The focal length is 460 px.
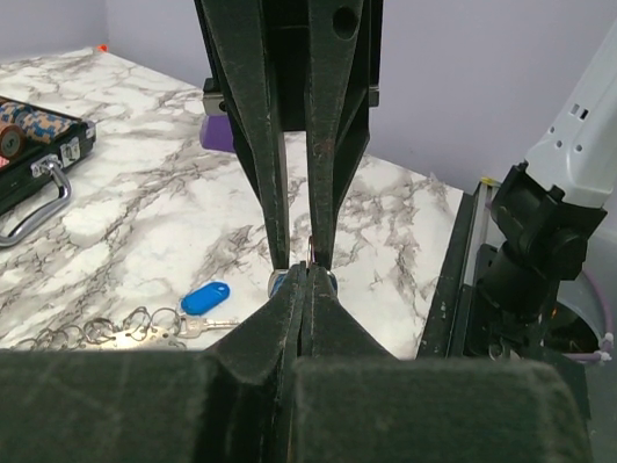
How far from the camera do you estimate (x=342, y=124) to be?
0.533ft

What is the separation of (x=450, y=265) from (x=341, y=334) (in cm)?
45.9

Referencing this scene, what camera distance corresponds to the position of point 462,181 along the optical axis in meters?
0.74

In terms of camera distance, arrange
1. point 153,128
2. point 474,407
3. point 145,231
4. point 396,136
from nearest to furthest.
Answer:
point 474,407, point 145,231, point 153,128, point 396,136

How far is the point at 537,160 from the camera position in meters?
0.39

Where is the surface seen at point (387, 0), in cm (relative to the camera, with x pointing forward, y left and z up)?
(65.4, -11.7, 34.0)

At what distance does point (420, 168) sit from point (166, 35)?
1.696ft

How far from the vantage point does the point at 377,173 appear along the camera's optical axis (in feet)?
2.21

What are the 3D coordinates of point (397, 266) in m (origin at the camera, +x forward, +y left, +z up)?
(0.496, -0.097, -0.038)

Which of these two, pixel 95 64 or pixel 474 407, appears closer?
pixel 474 407

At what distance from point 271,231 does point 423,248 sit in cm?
41.1

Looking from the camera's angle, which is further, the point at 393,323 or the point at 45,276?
the point at 393,323

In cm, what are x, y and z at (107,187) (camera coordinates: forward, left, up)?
(49.7, 21.7, 4.8)

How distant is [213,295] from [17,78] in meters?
0.52

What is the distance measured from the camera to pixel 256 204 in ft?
1.75

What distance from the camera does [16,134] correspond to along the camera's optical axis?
0.48 metres

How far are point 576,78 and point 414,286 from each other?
0.40 meters

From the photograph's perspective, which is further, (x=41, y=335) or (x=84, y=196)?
(x=84, y=196)

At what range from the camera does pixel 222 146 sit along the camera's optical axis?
61.7 cm

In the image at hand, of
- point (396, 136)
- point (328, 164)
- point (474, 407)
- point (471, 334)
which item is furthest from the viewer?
point (396, 136)

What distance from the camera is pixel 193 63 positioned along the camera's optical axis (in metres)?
0.83

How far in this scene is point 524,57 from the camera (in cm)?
61.8

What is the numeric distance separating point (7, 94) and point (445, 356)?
64.0 cm
